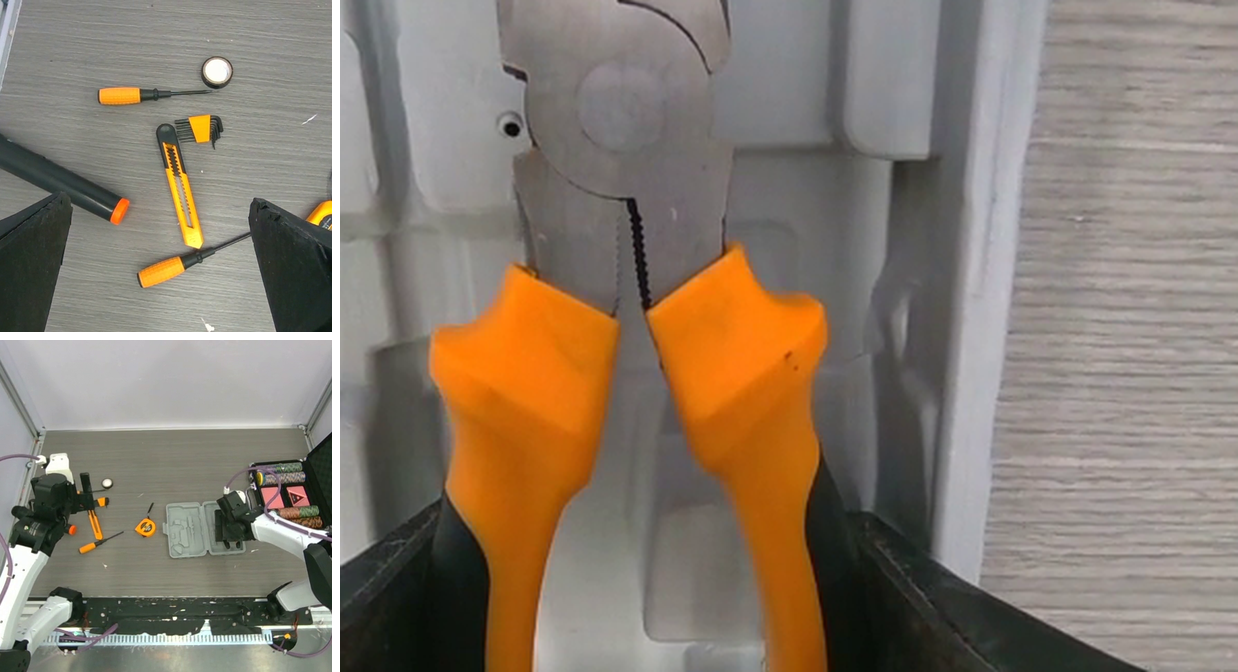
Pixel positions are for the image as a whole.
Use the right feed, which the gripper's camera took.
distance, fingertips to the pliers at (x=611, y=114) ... 74 millimetres.
